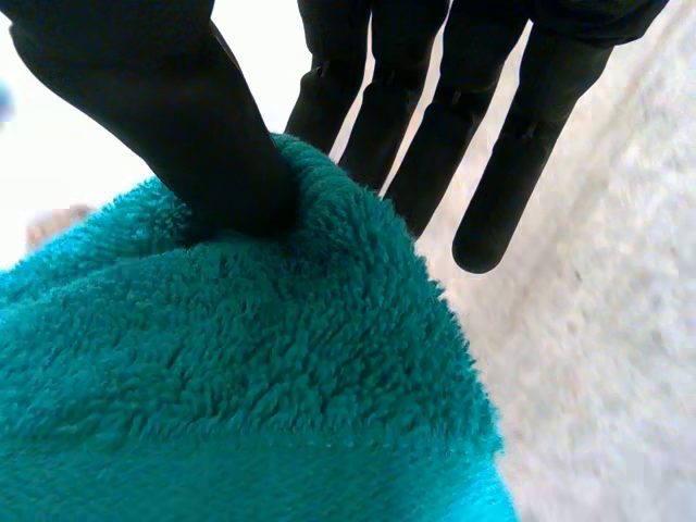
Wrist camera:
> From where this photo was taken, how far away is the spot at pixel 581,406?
633mm
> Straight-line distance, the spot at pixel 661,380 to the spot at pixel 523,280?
226mm
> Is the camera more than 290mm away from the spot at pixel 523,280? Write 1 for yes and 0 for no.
1
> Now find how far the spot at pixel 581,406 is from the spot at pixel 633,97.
476mm
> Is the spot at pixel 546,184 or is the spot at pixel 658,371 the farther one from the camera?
the spot at pixel 546,184
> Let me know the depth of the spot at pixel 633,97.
649mm
